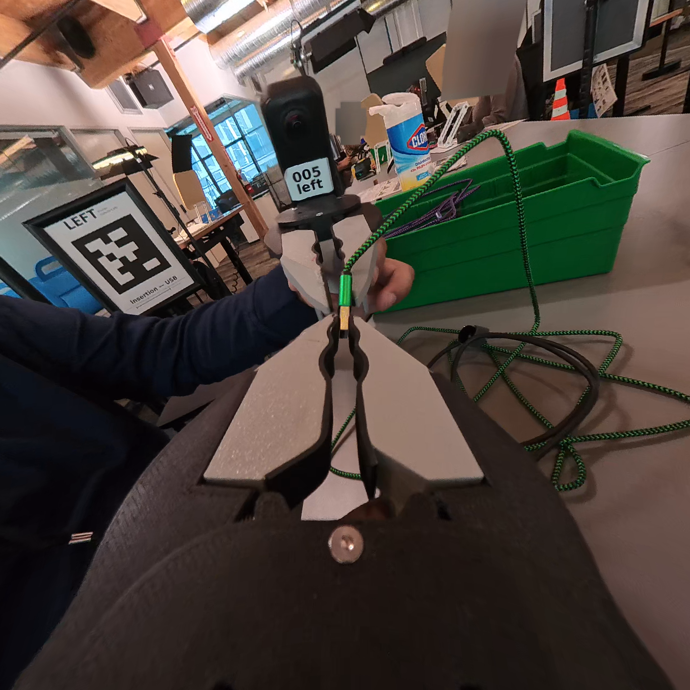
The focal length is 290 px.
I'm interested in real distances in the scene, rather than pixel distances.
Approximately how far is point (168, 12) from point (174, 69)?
50.0cm

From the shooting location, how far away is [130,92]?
440.4 centimetres

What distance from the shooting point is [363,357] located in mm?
104

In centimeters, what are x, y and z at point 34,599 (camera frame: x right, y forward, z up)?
(-24.5, 22.9, -20.1)

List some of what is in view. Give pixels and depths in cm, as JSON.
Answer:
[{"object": "table", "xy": [651, 349], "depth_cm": 21.6}]

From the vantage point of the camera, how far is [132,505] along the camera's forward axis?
0.193 ft

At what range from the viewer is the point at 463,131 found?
1242 millimetres

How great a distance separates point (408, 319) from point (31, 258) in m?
4.17

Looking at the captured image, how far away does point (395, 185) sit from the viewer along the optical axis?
111.0 centimetres

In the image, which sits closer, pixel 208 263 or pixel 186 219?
pixel 208 263

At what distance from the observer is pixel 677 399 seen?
0.18m

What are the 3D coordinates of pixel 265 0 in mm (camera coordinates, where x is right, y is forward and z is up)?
(-1196, 4330, 5153)

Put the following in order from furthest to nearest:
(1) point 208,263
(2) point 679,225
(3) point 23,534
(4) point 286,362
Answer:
(1) point 208,263, (2) point 679,225, (3) point 23,534, (4) point 286,362

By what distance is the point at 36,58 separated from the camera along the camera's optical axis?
3.17m

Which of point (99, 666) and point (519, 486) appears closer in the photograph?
point (99, 666)

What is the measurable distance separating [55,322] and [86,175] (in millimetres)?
4739

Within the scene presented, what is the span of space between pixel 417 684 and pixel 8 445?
38.9 cm

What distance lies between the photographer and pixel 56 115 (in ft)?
10.79
